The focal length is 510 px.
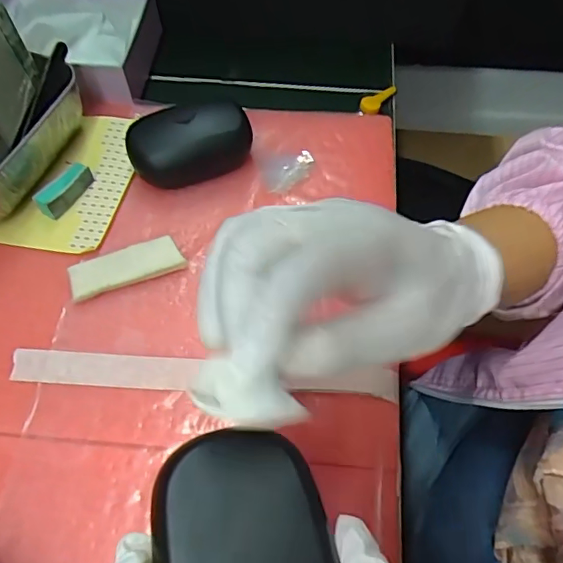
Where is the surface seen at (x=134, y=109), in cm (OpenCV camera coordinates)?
(-11.6, -13.6, 40.0)

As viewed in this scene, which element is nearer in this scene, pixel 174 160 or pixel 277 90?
pixel 174 160

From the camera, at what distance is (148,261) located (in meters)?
0.319

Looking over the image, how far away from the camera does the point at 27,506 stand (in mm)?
256

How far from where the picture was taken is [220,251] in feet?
0.642

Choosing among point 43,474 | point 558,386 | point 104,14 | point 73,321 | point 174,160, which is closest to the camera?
point 558,386

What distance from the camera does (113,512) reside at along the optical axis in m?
0.255

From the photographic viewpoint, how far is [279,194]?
35.5cm

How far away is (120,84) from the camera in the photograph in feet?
1.256

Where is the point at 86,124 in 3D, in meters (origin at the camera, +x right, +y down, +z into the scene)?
(-0.148, -0.119, 0.384)

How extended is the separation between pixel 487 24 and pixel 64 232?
498 millimetres

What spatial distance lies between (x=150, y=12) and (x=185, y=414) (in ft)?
1.160

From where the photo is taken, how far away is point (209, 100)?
1.434ft

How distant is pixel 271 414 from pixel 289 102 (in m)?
0.333

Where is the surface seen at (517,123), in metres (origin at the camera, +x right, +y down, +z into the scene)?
(0.431, -0.289, 0.925)

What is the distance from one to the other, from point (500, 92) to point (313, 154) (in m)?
0.664

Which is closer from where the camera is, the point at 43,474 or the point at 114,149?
the point at 43,474

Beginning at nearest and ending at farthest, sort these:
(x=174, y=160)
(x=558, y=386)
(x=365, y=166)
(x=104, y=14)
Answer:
(x=558, y=386)
(x=174, y=160)
(x=365, y=166)
(x=104, y=14)

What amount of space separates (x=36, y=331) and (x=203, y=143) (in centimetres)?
15.8

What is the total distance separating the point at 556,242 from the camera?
265 millimetres

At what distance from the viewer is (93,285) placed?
30.9 cm

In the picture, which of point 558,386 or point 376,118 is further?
point 376,118

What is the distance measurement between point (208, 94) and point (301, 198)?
147 mm
